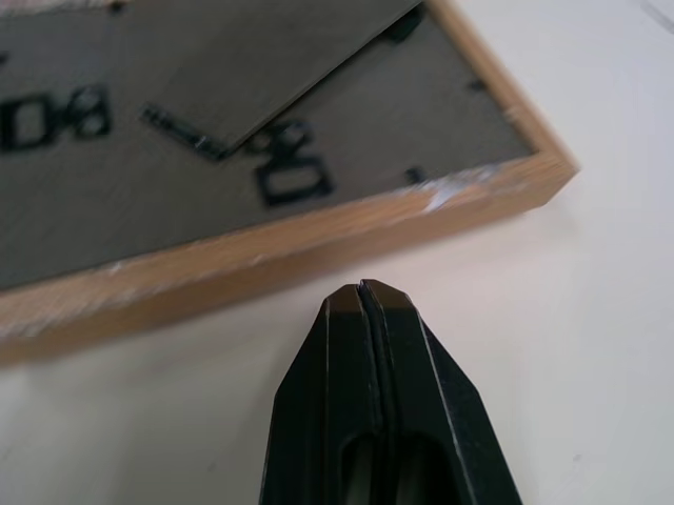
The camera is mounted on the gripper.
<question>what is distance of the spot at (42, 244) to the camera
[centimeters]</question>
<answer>9.6 centimeters.</answer>
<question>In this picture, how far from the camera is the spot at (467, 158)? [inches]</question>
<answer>About 5.0 inches from the camera.</answer>
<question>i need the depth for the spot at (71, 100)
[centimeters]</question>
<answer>Somewhere near 12.0 centimeters.</answer>
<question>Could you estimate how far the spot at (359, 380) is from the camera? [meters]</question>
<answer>It's roughly 0.062 meters from the lens.</answer>
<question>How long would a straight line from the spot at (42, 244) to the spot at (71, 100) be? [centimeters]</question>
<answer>approx 5.0 centimeters</answer>
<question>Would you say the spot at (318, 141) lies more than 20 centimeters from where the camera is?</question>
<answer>nope</answer>
